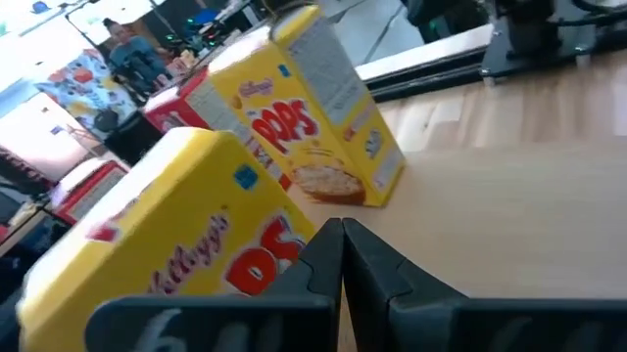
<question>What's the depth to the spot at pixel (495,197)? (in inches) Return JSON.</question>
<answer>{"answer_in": 6.7}</answer>
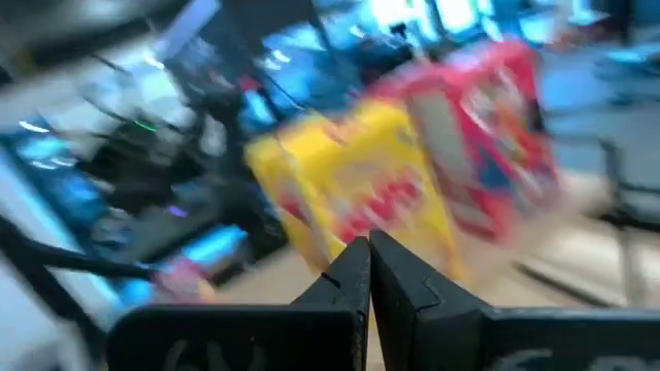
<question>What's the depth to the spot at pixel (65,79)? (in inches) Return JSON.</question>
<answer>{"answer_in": 101.3}</answer>
